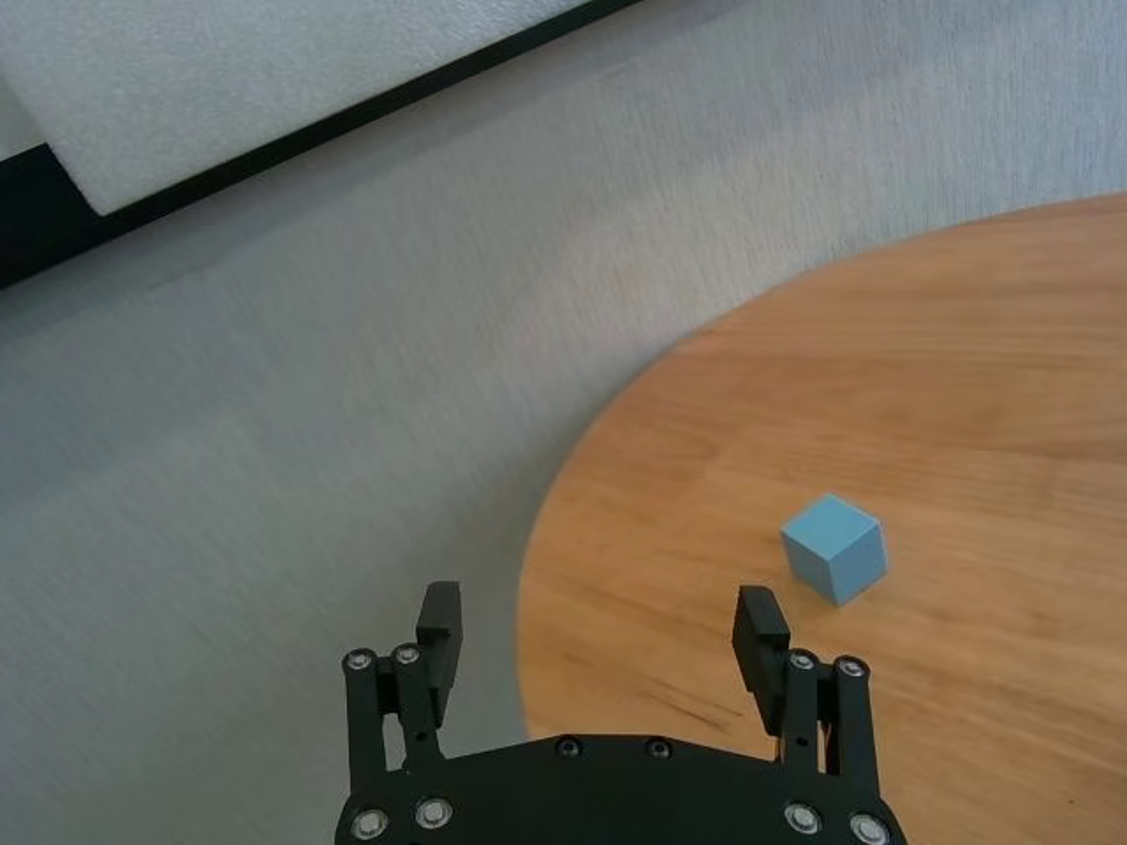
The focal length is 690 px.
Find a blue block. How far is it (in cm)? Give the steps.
Location: (835, 544)
Edges: (806, 508), (865, 587)
Size in pixels = √((865 − 806)² + (587 − 508)²) = 99 px
True size ≈ 4.2 cm
Depth = focal length × true size / size in pixels = 690 × 4.2 / 99 = 29.3 cm
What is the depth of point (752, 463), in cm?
40.2
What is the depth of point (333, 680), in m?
0.57
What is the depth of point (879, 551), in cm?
29.8
